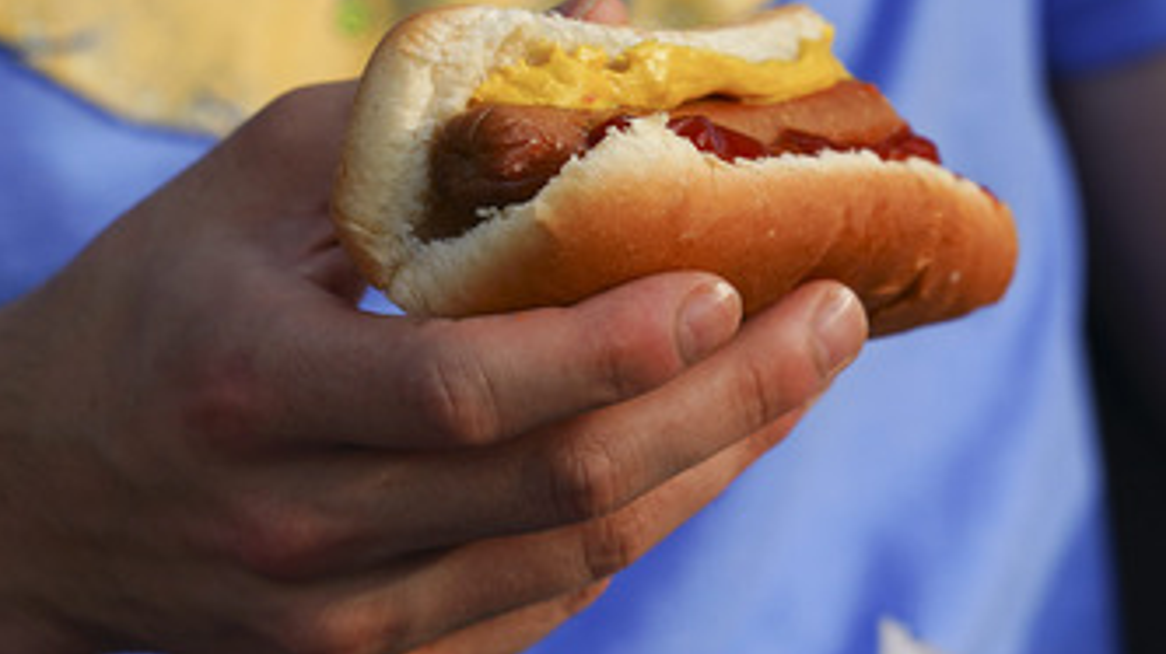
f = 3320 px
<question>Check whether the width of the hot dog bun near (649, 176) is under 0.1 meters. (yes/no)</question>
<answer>Yes.</answer>
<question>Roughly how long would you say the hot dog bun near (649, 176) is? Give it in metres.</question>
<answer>0.14 meters.</answer>
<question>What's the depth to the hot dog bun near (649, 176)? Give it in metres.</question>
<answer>0.66 meters.</answer>
